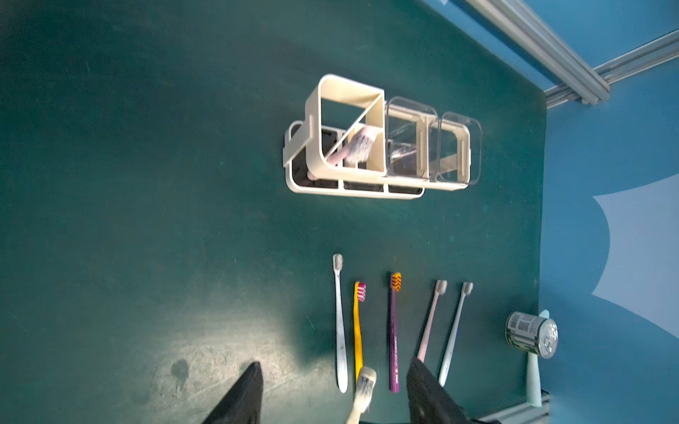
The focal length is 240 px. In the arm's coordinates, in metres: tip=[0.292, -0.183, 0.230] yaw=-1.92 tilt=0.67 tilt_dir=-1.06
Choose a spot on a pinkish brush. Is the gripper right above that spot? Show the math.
Pinkish brush: pixel (353, 146)
Going straight down, the gripper lands at: (252, 279)
Offset right in the image ≈ 0.073 m
Offset up in the image ≈ 0.127 m
Image right, in the arm's axes = (cos(yaw), sin(yaw)) = (cos(-1.92), sin(-1.92)) = (-0.342, -0.940)
Image up, in the arm's axes = (-sin(yaw), cos(yaw)) = (0.940, -0.342)
Move = offset right × image right + offset up × image up = 0.073 × (-0.342, -0.940) + 0.127 × (0.940, -0.342) = (0.094, -0.112) m
Goal = tip + move = (0.292, -0.183) + (0.094, -0.112) = (0.386, -0.295) m
Length of the move = √(0.094² + (-0.112)²) = 0.146 m
Lined up (within 0.02 m)? 0.146 ≥ 0.02, so no
